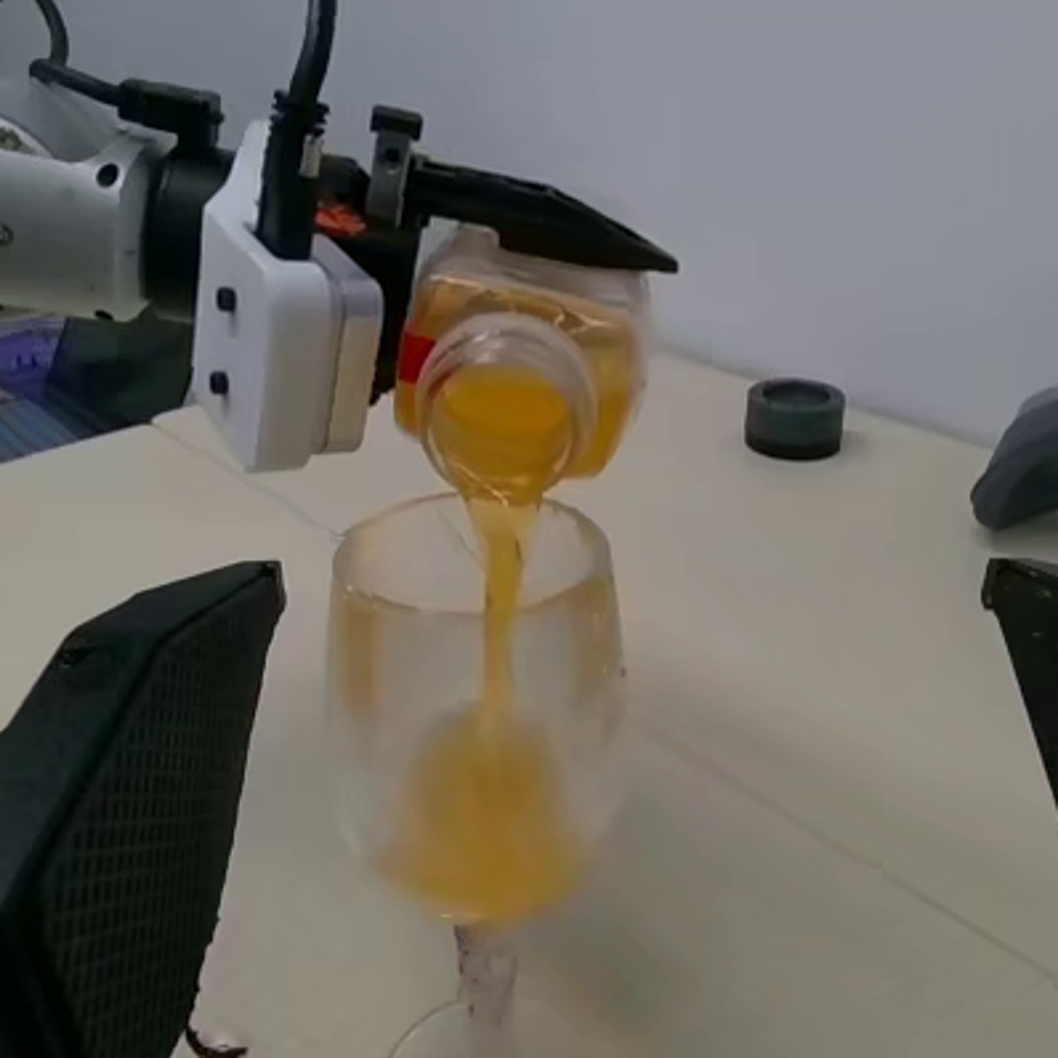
Query: I'm wondering whether the bottle near 522,376 is less wide than 1 inch.
Result: No.
